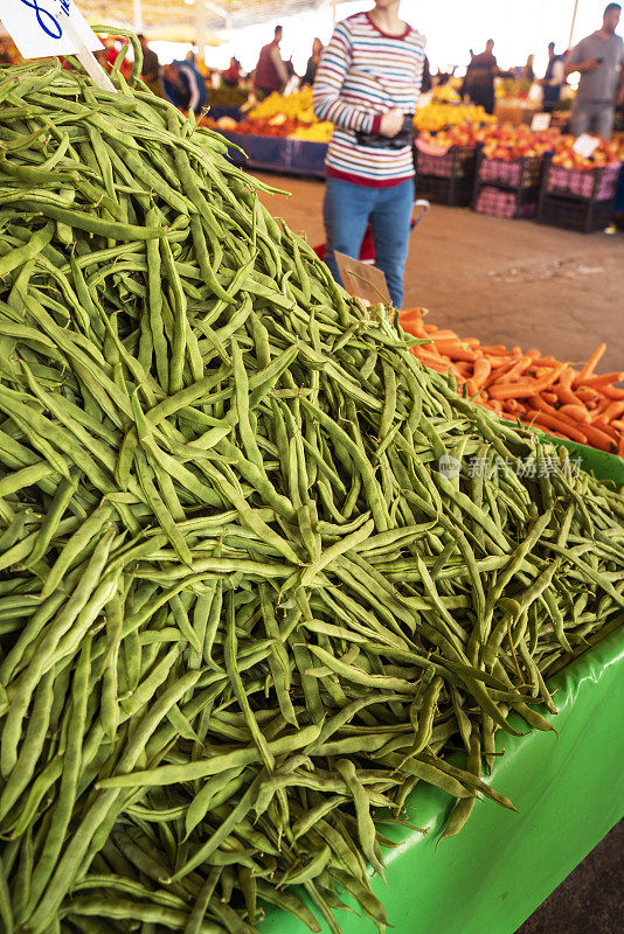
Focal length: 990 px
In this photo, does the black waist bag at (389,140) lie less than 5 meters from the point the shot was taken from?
Yes.
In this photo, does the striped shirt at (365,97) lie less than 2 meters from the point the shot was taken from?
No.
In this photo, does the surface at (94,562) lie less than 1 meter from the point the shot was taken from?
No.
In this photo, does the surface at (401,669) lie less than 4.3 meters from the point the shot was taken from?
Yes.
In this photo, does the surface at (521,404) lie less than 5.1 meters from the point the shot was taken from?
Yes.
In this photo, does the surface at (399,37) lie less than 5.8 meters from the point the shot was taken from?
Yes.
